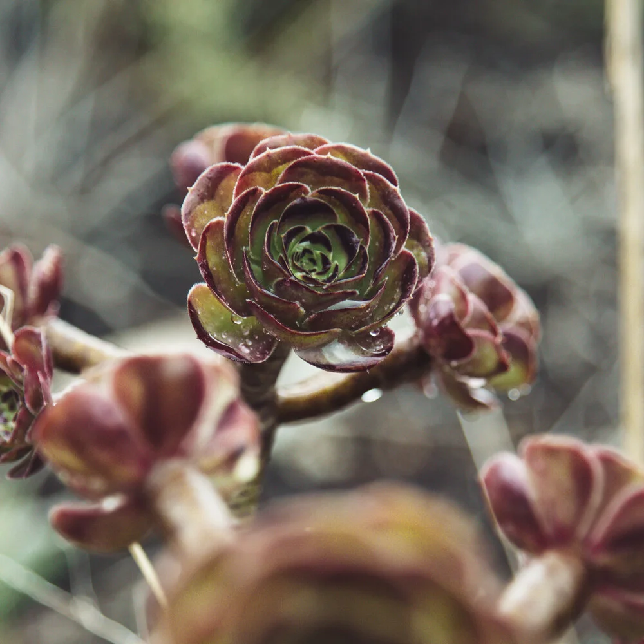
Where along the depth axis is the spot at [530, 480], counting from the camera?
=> 38.2 cm
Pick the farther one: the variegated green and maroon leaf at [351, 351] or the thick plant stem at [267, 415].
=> The thick plant stem
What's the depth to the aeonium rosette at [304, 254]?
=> 31.3 cm
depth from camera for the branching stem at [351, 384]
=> 36.1 cm
